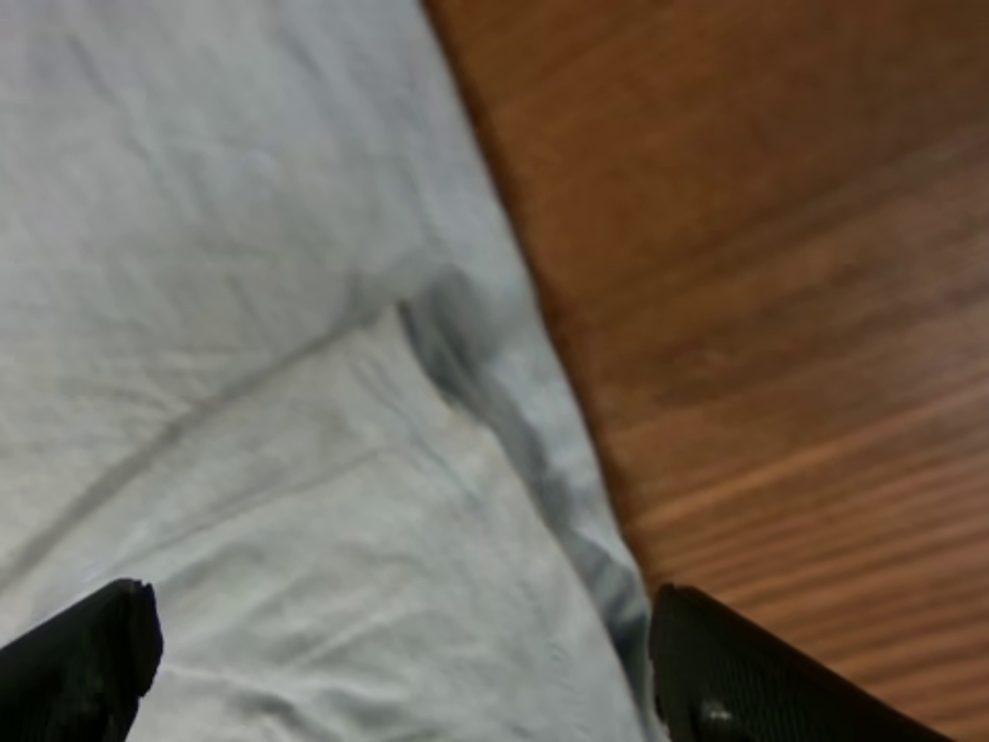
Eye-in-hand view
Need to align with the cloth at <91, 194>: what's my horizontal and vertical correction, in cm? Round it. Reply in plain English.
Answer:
8 cm to the left and 4 cm up to line up with the cloth at <91, 194>.
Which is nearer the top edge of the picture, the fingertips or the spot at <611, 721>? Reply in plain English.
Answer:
The fingertips are nearer the top of the picture than the spot at <611, 721>.
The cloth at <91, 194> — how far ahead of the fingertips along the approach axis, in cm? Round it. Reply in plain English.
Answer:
Something like 9 cm.
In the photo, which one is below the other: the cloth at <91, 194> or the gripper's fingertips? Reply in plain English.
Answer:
The gripper's fingertips appear below the cloth at <91, 194> in the photo.
